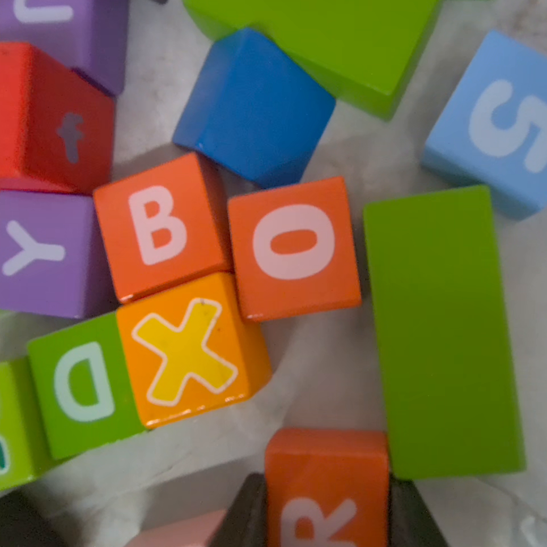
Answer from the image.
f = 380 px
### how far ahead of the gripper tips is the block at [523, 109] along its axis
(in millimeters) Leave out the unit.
29

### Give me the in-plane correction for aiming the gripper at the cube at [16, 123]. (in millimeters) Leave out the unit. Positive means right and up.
(-71, 78)

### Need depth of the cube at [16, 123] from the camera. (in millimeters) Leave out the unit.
86

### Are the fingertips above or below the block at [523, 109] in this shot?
below

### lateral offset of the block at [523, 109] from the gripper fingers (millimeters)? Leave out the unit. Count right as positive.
42

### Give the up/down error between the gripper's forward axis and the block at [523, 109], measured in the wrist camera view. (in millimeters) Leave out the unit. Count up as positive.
81

